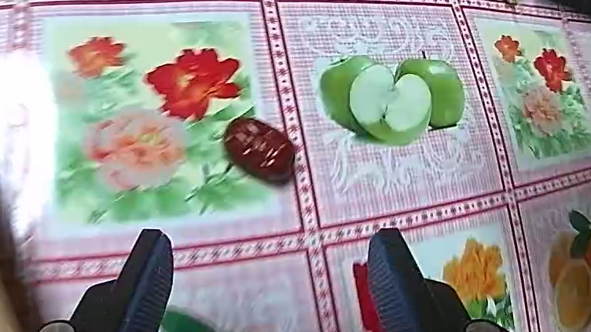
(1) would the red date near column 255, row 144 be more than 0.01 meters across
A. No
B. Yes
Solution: B. Yes
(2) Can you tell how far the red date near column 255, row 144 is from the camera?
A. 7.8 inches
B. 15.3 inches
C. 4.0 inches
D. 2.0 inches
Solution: A. 7.8 inches
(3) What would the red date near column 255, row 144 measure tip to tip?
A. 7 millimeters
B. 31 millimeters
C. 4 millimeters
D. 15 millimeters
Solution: B. 31 millimeters
